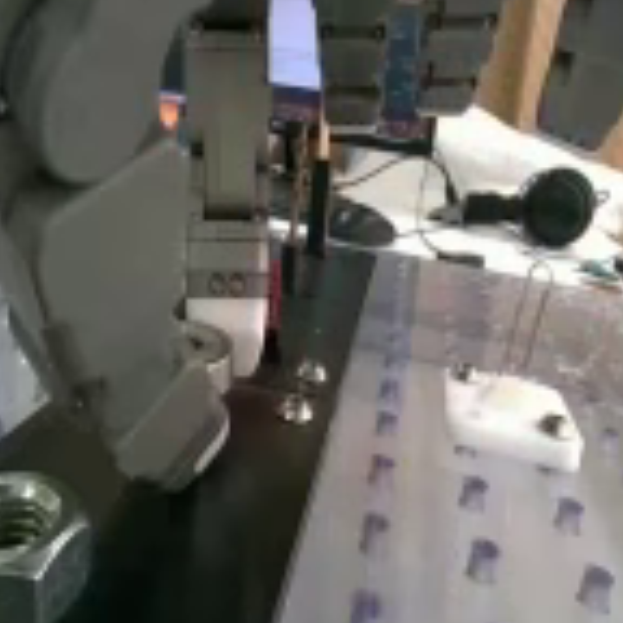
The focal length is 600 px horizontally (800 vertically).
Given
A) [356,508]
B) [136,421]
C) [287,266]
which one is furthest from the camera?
[287,266]

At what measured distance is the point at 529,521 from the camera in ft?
0.471

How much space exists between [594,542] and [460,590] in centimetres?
4.2

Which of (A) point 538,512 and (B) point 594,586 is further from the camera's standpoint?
(A) point 538,512

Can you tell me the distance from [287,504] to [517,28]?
2.669m

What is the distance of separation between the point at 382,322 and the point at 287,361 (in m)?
0.084

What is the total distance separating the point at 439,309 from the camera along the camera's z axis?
0.297 m

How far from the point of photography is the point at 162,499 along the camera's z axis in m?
0.120

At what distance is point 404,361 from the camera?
0.228m

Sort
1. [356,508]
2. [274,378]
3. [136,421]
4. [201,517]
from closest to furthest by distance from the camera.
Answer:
[136,421] → [201,517] → [356,508] → [274,378]

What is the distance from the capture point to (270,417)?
6.15 inches

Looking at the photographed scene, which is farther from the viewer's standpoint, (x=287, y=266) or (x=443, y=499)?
(x=287, y=266)

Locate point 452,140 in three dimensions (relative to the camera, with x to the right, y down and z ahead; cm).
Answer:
(24.4, -22.4, 103.5)

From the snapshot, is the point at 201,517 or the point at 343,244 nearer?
the point at 201,517

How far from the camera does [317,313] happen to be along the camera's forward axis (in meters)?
0.236

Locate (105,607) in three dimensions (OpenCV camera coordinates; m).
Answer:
(-0.033, 0.036, 0.094)

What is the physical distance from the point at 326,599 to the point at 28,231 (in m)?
0.075

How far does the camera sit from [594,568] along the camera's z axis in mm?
127

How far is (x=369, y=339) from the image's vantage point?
9.60 inches

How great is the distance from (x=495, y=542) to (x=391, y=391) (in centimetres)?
7.1

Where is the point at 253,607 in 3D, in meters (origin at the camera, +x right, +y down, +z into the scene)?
(-0.010, 0.037, 0.099)

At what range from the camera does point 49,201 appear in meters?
0.067
